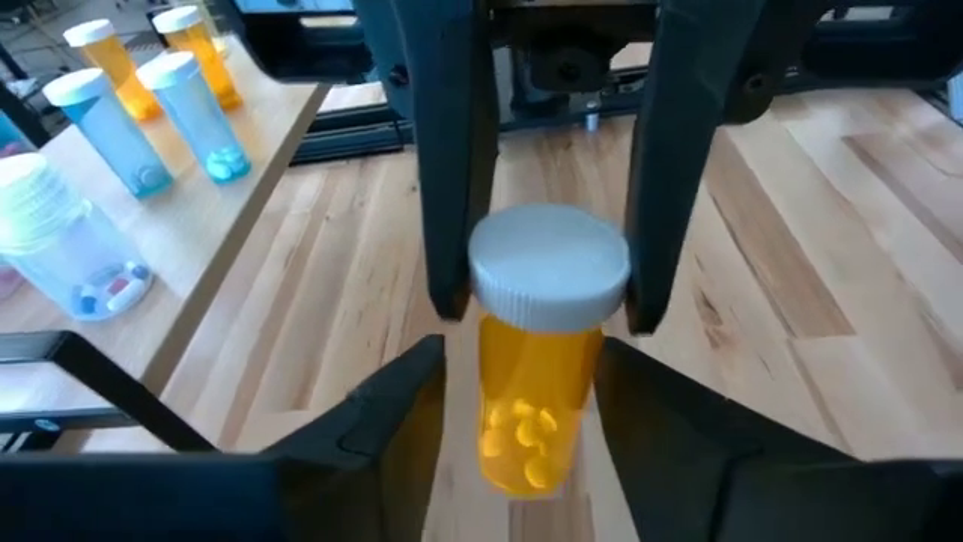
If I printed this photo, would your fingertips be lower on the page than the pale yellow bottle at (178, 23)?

yes

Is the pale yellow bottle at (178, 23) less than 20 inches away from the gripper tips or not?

yes

